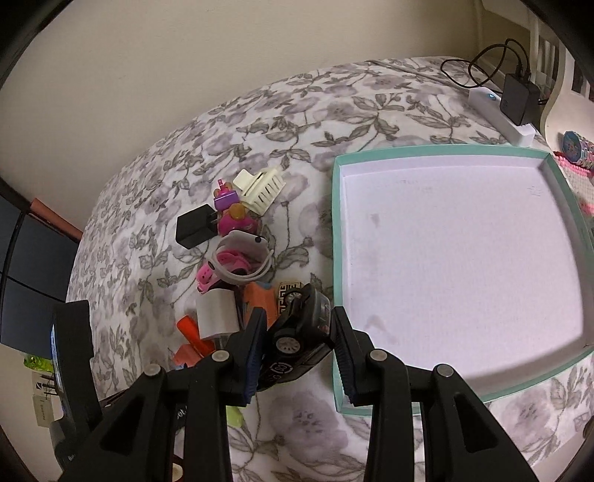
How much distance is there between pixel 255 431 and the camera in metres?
0.166

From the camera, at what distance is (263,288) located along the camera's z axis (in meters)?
0.192

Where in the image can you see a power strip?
[498,111]

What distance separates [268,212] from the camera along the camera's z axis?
0.842 ft

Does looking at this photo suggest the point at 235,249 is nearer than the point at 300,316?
No

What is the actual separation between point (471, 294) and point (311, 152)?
0.787 ft

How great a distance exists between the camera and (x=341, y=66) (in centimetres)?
34.6

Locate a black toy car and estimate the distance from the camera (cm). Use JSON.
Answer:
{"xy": [301, 332], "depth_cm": 9.1}

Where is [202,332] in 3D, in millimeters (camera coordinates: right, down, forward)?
(-88, 73, 193)

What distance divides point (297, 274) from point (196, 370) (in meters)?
0.155

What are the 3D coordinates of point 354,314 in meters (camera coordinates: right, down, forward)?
(0.049, 0.050, 0.180)

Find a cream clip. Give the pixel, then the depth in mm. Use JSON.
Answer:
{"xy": [262, 189], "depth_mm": 238}

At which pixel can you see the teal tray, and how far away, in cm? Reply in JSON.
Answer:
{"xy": [336, 223], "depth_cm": 19.5}

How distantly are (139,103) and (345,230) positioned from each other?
0.665m

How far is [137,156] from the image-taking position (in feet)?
1.906

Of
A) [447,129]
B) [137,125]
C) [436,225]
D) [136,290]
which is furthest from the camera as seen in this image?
[137,125]

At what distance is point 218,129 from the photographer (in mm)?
396

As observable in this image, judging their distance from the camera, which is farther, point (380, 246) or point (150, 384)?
point (380, 246)

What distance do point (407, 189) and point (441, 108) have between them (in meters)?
0.174

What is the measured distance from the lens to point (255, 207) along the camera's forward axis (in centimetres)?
24.1

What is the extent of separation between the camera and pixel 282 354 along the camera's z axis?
0.094 metres
